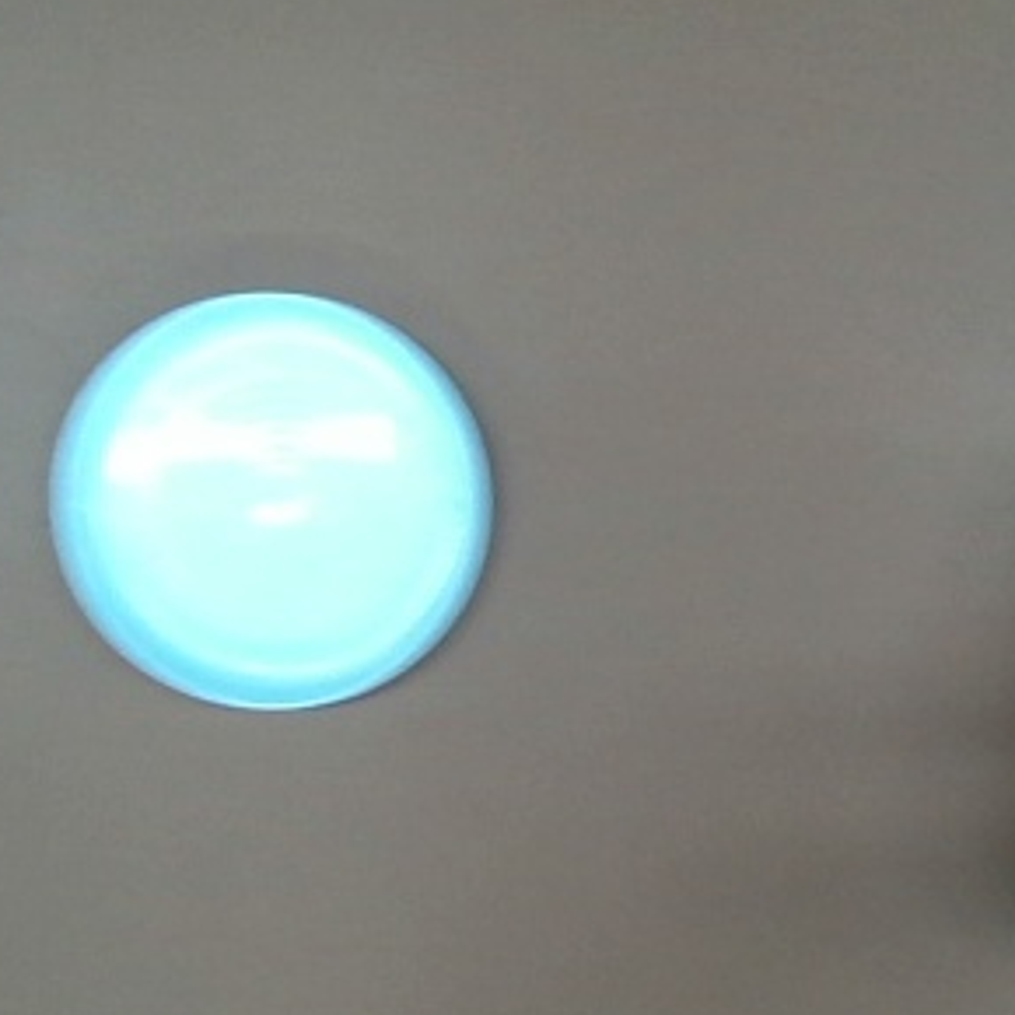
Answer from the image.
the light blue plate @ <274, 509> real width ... 7.6 inches
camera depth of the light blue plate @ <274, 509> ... 24.3 inches
